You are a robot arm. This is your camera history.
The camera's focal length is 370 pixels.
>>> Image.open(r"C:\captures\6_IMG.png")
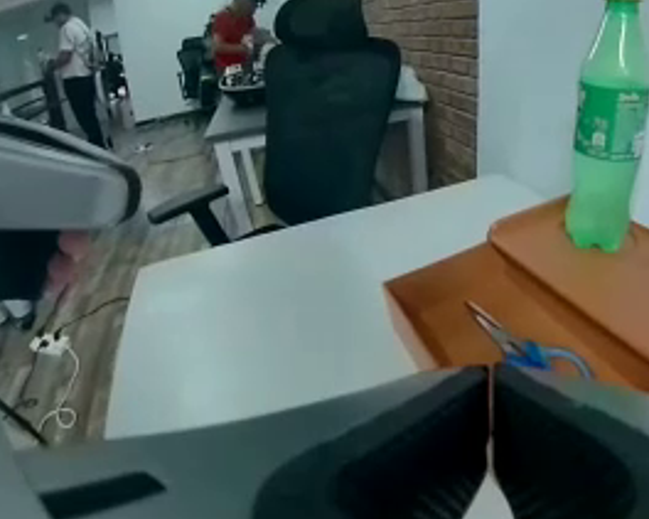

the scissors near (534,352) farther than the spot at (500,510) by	3 in.
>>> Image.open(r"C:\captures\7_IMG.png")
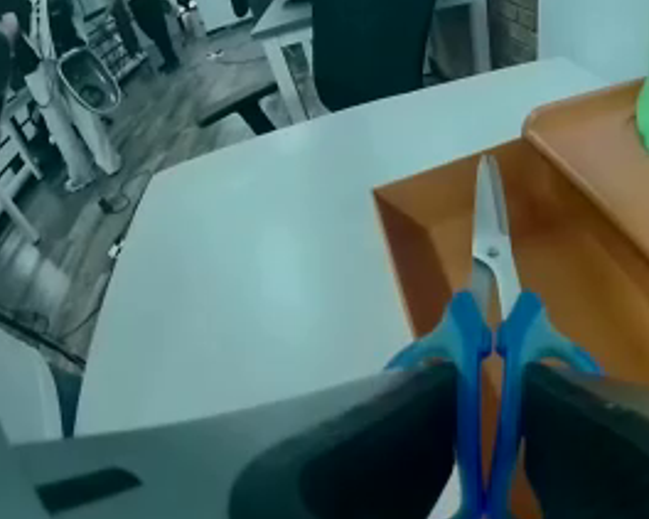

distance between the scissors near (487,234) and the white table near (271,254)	9 in.
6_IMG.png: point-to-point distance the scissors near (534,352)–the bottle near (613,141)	7 in.
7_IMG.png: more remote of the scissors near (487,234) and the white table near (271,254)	The white table.
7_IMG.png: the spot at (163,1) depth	158 in.
